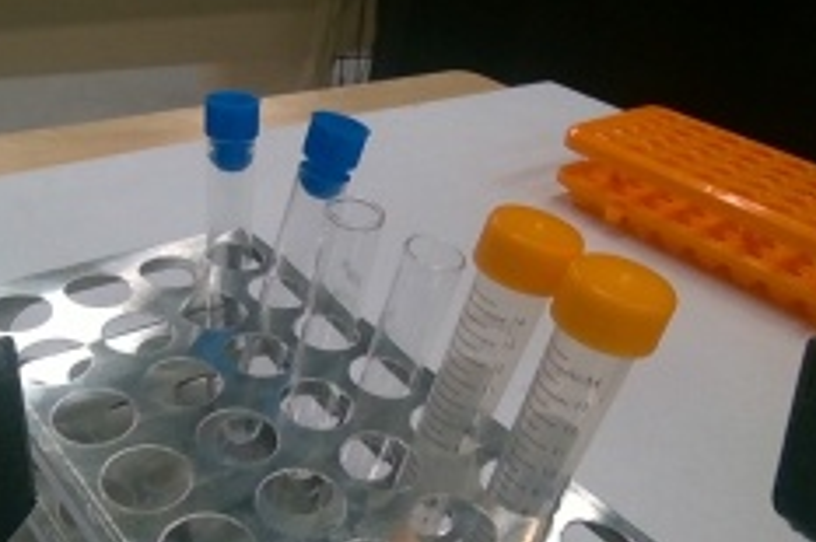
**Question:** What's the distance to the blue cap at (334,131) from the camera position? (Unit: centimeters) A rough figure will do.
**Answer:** 20 cm

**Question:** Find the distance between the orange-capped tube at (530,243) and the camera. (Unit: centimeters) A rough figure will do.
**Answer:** 15 cm

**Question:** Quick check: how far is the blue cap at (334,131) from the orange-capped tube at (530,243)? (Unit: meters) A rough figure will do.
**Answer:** 0.07 m

